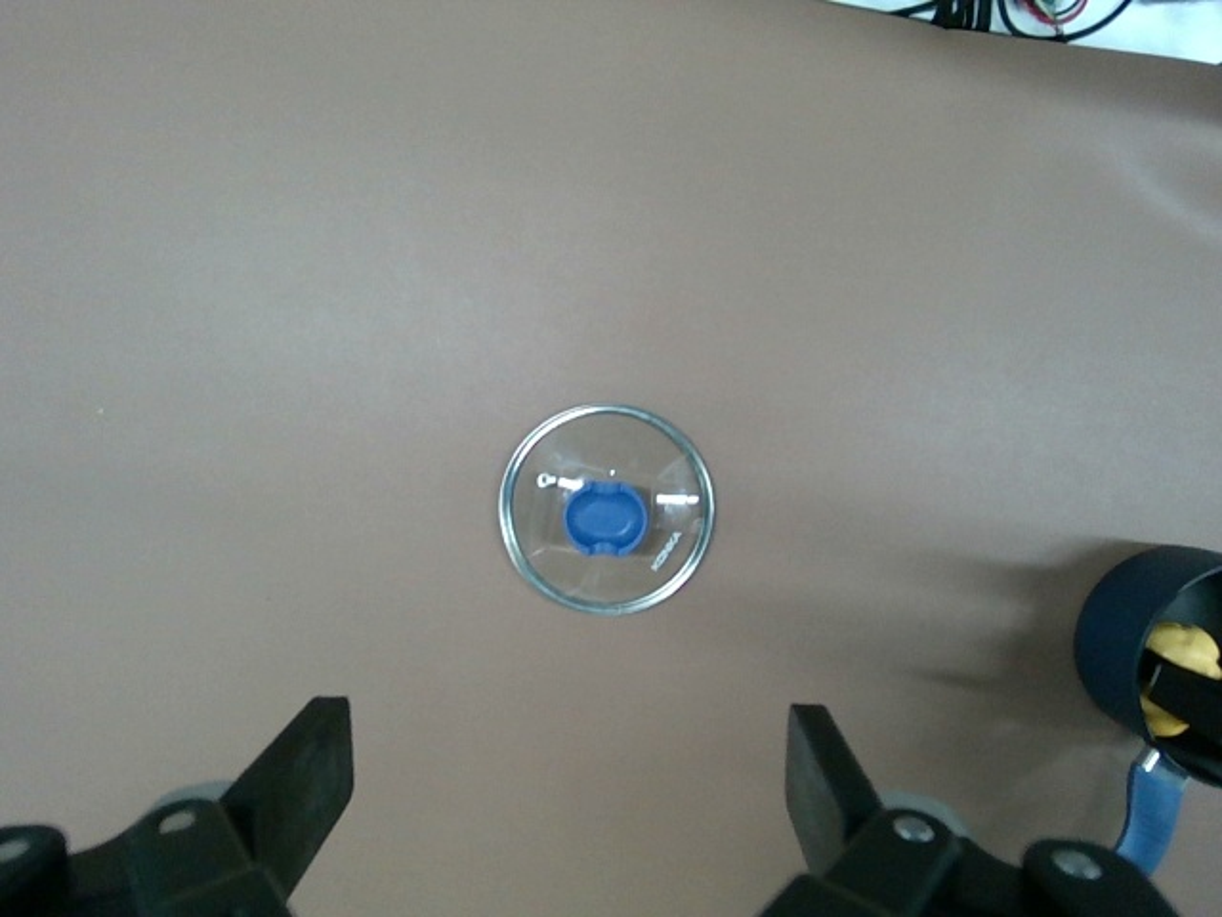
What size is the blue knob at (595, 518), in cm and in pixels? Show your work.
Physical size ≈ 6.3 cm
Opposite edges: (564, 518), (648, 518)
Apparent size = 648 - 564 = 84 px
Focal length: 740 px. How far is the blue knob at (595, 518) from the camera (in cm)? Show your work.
Depth = focal length × physical size / apparent size = 740 × 6.3 / 84 = 55.5 cm
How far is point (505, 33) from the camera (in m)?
0.58
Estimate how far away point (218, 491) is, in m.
0.61
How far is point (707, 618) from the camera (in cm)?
61.5
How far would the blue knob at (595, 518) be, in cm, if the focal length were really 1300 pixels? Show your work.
Depth = focal length × physical size / apparent size = 1300 × 6.3 / 84 = 97.5 cm
